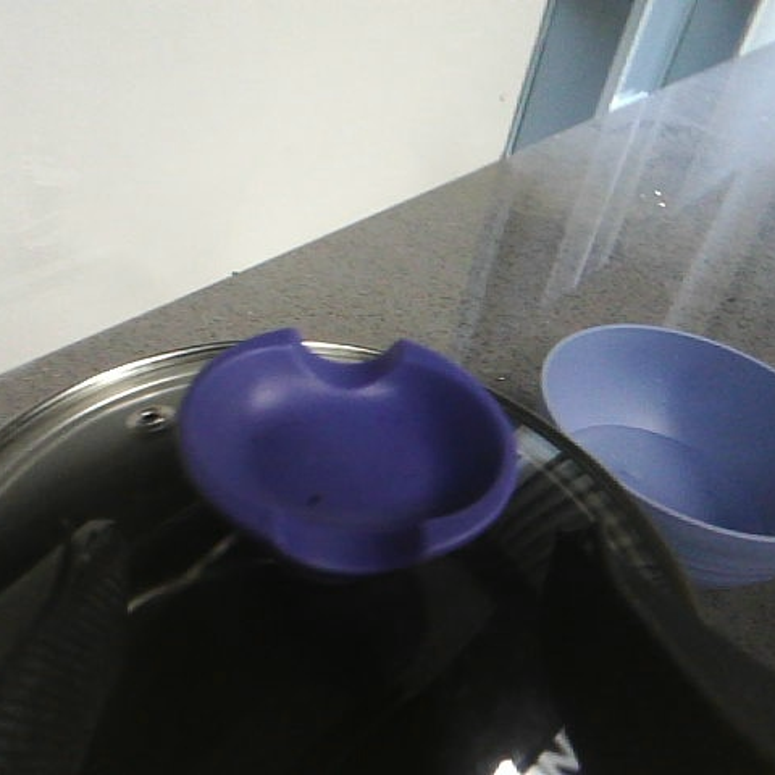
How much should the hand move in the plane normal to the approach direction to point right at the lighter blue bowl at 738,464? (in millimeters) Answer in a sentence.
Aligning the claw with the lighter blue bowl at 738,464 in the end effector's frame takes 212 mm right and 129 mm down.
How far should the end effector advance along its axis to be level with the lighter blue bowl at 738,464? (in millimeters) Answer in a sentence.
Depth-wise, along the approach, the lighter blue bowl at 738,464 lies in front of the fingers by 274 mm.
